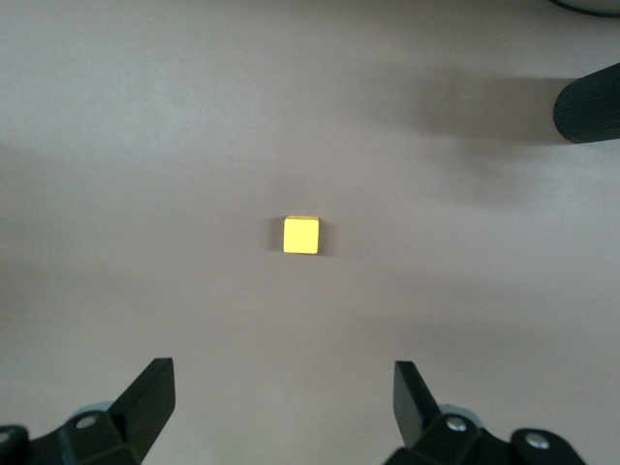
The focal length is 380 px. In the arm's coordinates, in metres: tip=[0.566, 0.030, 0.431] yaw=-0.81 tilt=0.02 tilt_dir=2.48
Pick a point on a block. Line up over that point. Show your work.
Block: at (300, 235)
Spot straight below the gripper: (308, 243)
Offset right in the image ≈ -0.012 m
Offset up in the image ≈ 0.011 m
Image right, in the arm's axes = (cos(yaw), sin(yaw)) = (cos(-0.81), sin(-0.81)) = (0.689, -0.724)
Image up, in the arm's axes = (-sin(yaw), cos(yaw)) = (0.724, 0.689)
Move = offset right * image right + offset up * image up = -0.012 * (0.689, -0.724) + 0.011 * (0.724, 0.689) = (0.000, 0.016) m
New position = tip + move = (0.566, 0.030) + (0.000, 0.016) = (0.566, 0.046) m
Length of the move = sqrt(0.000^2 + 0.016^2) = 0.016 m
Lined up before moving (within 0.02 m)? 0.016 < 0.02, so yes
